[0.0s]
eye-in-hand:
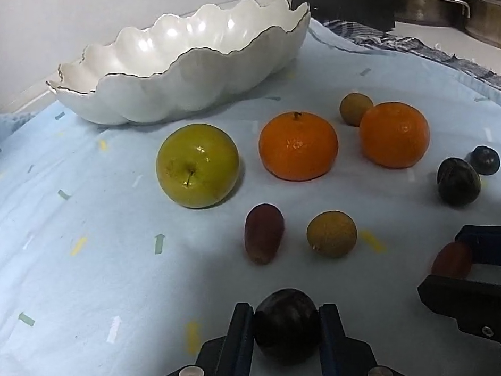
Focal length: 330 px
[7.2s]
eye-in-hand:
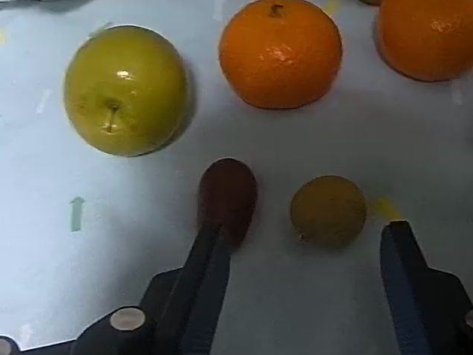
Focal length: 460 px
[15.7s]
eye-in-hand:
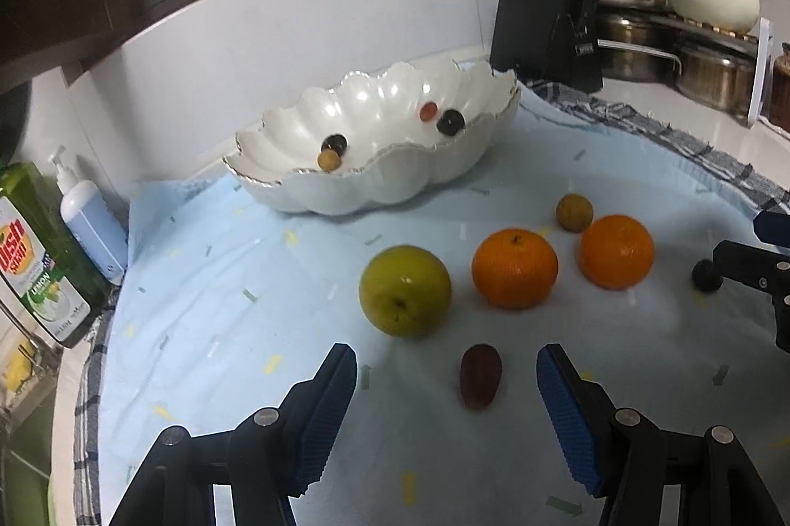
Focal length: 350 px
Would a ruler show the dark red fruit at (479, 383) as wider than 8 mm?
Yes.

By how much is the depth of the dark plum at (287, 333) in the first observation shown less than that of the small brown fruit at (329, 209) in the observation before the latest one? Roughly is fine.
23 mm.

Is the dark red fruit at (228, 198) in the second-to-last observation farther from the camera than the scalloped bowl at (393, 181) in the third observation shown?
No.

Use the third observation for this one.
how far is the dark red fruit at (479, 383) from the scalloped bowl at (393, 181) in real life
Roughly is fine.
Approx. 137 mm.

